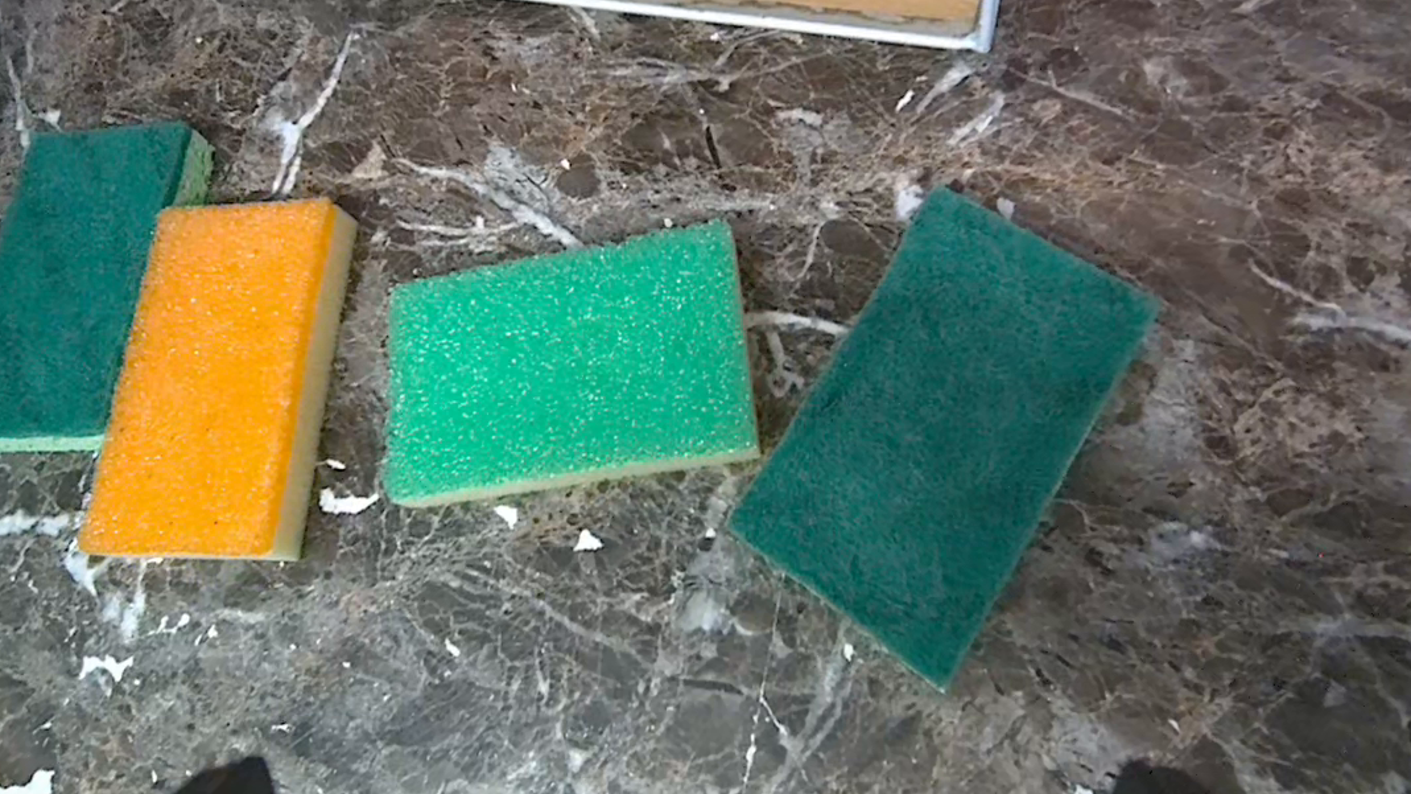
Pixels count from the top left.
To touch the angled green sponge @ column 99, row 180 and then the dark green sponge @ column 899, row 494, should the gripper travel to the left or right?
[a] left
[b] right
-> [b] right
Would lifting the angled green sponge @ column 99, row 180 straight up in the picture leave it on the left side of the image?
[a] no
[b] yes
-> [b] yes
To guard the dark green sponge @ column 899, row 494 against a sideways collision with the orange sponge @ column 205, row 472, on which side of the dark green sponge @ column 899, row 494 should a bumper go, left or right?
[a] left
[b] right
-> [a] left
